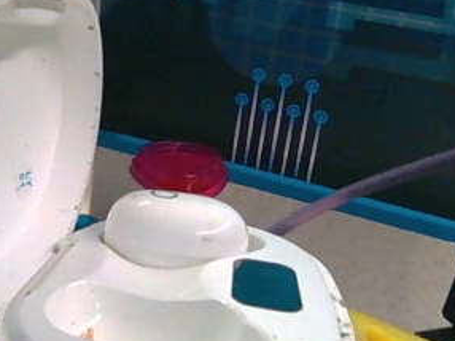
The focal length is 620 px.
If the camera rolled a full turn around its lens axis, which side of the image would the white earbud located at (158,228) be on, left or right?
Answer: Left.
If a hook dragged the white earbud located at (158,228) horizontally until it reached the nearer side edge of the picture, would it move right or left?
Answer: Left.
